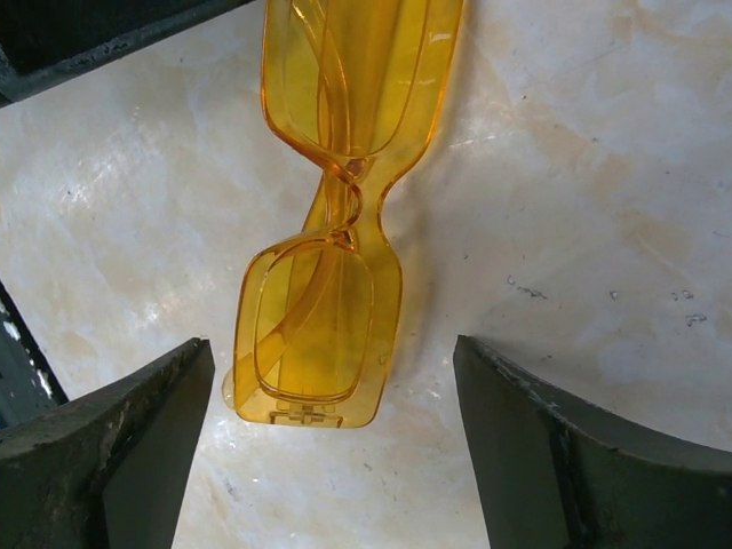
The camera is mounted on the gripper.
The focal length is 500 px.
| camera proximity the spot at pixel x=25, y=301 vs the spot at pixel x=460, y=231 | spot at pixel x=460, y=231 |
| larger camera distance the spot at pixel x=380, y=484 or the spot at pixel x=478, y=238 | spot at pixel x=380, y=484 |
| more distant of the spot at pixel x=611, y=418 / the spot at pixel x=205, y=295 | spot at pixel x=205, y=295 |
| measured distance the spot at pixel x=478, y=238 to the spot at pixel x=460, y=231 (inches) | 0.2 |
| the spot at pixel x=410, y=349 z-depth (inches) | 6.3 |
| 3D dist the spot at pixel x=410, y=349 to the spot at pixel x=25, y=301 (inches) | 7.8 |
